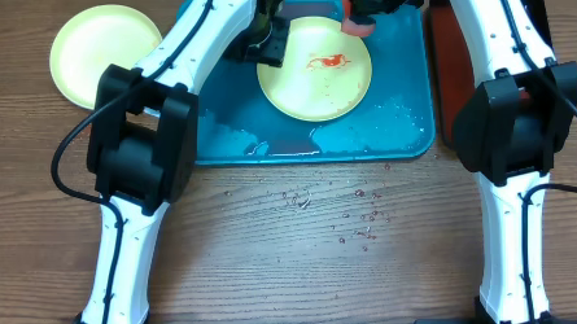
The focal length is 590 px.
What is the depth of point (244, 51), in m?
0.840
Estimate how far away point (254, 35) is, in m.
0.792
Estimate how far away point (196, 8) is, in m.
0.618
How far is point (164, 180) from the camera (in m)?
0.556
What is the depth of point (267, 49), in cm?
83.9
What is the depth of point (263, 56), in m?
0.837
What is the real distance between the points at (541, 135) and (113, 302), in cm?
47.7
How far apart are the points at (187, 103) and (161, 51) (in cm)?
7.4
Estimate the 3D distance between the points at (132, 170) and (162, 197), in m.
0.039
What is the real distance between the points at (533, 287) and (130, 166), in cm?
45.4
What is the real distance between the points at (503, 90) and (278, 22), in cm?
39.2
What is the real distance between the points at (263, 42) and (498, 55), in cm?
35.8
